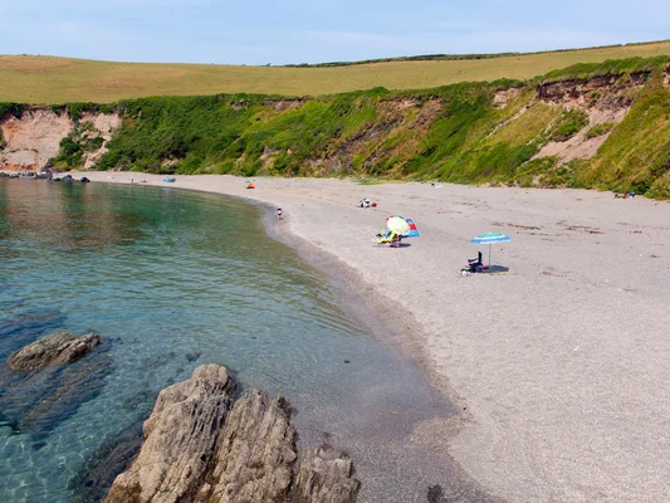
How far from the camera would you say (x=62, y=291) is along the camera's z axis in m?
19.1

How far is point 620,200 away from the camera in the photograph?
104 ft

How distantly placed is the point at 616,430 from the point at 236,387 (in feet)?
25.3

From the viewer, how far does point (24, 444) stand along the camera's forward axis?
31.9ft

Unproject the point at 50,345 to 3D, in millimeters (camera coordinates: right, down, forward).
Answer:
(-7413, 2444, 13466)

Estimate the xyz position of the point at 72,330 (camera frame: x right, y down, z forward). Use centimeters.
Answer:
(-784, 234, 1538)

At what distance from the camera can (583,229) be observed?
2594 cm

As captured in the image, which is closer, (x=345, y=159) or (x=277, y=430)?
(x=277, y=430)

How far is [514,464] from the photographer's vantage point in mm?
8268

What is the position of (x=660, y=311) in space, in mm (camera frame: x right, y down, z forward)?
(8729, 1599, 13474)

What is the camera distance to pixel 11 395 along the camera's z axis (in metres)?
11.6

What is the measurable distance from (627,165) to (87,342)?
3598 centimetres

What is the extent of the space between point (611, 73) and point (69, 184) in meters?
66.3

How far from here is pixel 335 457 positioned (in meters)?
8.74

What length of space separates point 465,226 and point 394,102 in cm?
4793

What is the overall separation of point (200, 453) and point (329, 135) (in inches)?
2690

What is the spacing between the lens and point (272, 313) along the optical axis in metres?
16.7

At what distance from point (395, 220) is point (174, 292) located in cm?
1022

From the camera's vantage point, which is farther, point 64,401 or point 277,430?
point 64,401

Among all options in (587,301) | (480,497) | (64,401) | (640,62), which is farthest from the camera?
(640,62)

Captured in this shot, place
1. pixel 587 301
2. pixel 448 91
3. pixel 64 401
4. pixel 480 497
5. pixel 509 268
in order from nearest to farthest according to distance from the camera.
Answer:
pixel 480 497 < pixel 64 401 < pixel 587 301 < pixel 509 268 < pixel 448 91

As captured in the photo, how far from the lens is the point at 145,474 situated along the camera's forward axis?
825 centimetres

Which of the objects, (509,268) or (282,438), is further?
(509,268)
